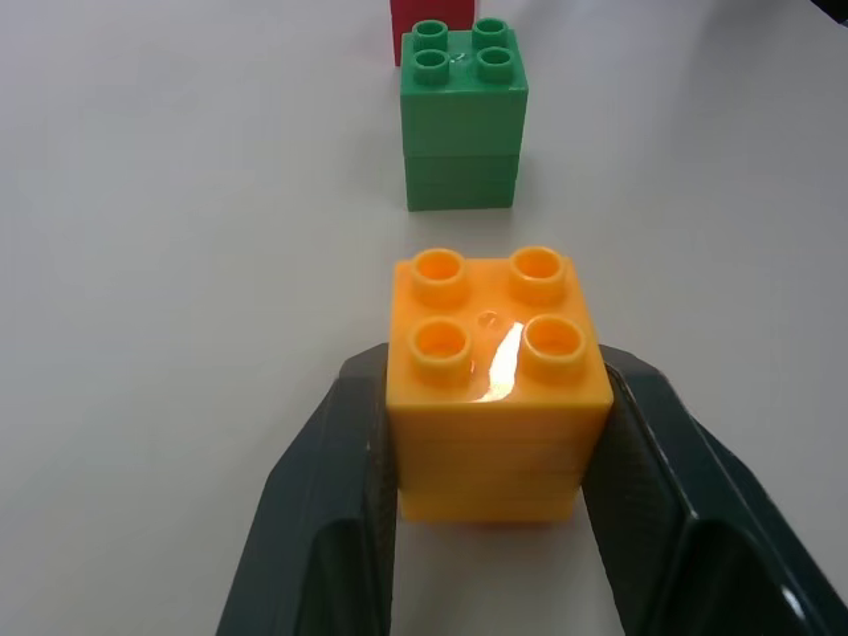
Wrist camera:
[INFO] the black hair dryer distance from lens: Not in frame
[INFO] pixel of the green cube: (463, 118)
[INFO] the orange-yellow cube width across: 31 mm
